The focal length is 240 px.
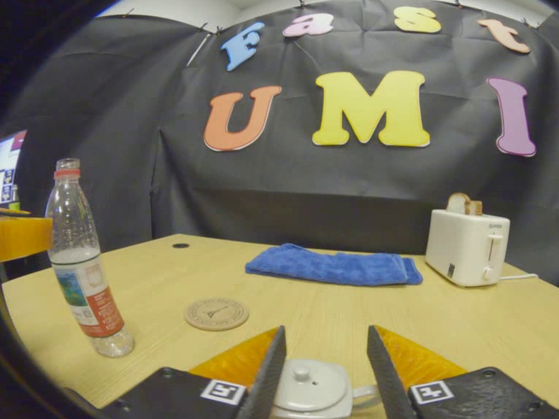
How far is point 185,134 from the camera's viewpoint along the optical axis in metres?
0.947

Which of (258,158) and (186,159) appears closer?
(258,158)

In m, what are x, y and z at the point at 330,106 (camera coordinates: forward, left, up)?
(0.722, -0.151, 0.394)

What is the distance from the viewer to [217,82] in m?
0.932

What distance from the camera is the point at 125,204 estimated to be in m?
0.893

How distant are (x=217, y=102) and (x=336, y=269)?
2.900 ft

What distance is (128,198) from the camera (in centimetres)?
90.4

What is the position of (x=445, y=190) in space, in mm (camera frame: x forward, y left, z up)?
(570, -464, 80)

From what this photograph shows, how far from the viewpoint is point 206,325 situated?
27.1cm

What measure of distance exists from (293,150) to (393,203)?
0.372 metres

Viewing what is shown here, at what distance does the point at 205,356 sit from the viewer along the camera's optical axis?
206mm

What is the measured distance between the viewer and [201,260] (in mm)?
591

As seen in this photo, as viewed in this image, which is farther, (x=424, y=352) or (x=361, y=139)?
(x=361, y=139)

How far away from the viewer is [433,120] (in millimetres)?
568

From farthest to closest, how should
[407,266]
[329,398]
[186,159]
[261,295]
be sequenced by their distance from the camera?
[186,159], [407,266], [261,295], [329,398]

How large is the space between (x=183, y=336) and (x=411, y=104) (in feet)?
2.723

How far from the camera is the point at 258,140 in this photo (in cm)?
83.7

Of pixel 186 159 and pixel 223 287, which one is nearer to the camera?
pixel 223 287

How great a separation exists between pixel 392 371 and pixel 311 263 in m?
0.446

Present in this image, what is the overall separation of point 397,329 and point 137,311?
0.385m

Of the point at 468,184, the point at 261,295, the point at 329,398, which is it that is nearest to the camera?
the point at 329,398

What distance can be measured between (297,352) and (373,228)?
0.548 m

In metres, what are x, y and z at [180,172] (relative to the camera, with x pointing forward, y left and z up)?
(0.971, 0.431, 0.190)
